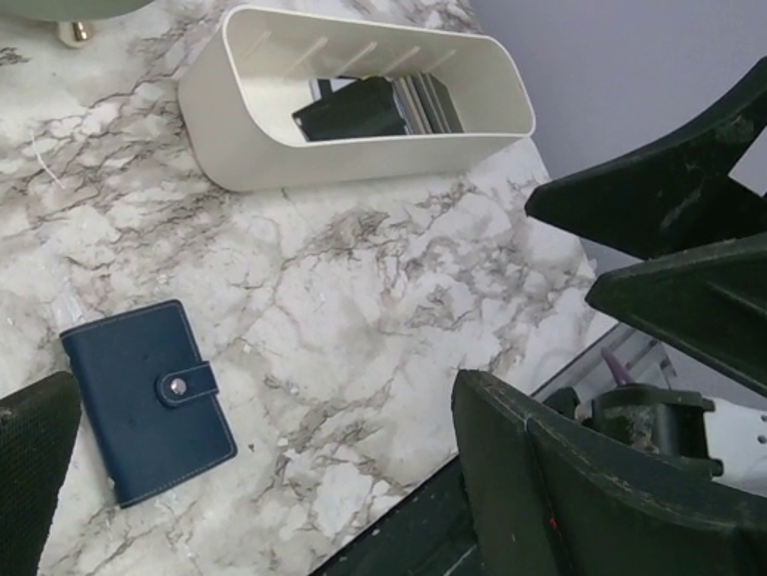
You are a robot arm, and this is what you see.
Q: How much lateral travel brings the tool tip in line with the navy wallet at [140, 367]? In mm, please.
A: Should be 82 millimetres left.
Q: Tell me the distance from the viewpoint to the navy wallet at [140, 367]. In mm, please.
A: Estimated at 370 millimetres.
